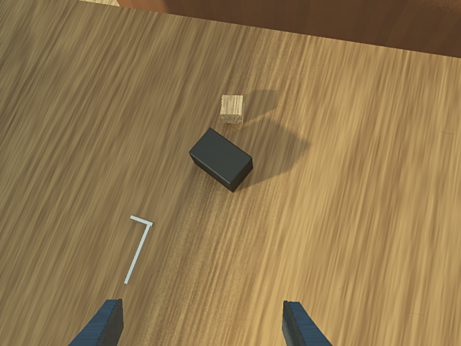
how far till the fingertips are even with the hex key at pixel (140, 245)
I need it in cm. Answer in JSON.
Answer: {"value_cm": 24.0}
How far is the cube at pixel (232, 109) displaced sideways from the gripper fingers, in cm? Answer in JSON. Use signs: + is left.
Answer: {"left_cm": -3.2}
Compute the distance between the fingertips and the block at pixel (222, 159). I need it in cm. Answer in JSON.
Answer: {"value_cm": 24.4}
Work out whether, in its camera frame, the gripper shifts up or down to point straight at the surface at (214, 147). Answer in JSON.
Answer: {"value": "up"}
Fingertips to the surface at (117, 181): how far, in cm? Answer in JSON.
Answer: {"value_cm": 31.7}
